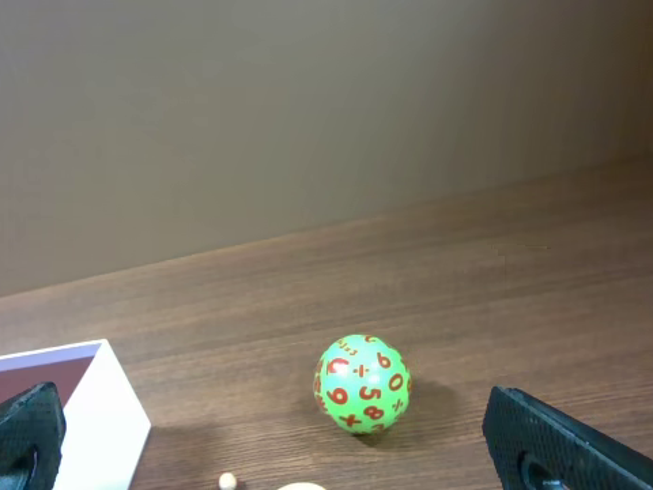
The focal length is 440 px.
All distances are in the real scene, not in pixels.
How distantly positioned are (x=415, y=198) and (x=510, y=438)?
570mm

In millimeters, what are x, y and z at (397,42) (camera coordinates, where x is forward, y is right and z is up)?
(547, 86, 247)

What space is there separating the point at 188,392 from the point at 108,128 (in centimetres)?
36.5

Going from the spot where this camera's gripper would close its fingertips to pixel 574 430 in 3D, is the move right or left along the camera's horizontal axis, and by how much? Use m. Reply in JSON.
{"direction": "right", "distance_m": 0.049}

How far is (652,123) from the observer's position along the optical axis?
2.090ft

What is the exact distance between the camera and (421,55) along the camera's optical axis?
0.557m

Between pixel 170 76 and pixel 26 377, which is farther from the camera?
pixel 170 76

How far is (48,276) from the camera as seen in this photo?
2.049 feet

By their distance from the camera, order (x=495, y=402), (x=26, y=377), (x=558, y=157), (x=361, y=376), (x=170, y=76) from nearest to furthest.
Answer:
(x=495, y=402) → (x=361, y=376) → (x=26, y=377) → (x=170, y=76) → (x=558, y=157)

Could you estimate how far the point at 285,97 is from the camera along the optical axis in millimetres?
558

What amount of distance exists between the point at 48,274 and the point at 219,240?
265 mm

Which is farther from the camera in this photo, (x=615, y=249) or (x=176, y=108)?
(x=176, y=108)

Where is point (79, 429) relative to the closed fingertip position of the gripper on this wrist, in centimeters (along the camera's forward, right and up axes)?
(14.8, -13.4, -7.2)

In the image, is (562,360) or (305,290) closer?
(562,360)

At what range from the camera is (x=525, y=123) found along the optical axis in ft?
2.015

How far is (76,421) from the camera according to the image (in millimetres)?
241

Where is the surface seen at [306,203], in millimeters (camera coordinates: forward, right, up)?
(626, -29, 59)

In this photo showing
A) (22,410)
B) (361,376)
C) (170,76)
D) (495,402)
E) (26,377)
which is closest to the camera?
(22,410)

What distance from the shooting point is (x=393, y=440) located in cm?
30.4

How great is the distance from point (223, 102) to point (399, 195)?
0.272 m

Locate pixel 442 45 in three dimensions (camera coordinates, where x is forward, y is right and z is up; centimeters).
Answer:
(55.6, 14.2, 24.6)

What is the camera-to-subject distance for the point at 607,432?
0.942 feet

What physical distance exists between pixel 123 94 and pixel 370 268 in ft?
1.225

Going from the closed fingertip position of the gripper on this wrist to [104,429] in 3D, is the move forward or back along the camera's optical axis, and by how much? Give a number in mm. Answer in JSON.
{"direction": "forward", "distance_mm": 172}

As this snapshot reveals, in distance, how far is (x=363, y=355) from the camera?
28.8 cm

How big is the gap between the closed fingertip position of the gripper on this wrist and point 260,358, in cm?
32.1

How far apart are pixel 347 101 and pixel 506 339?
0.349 m
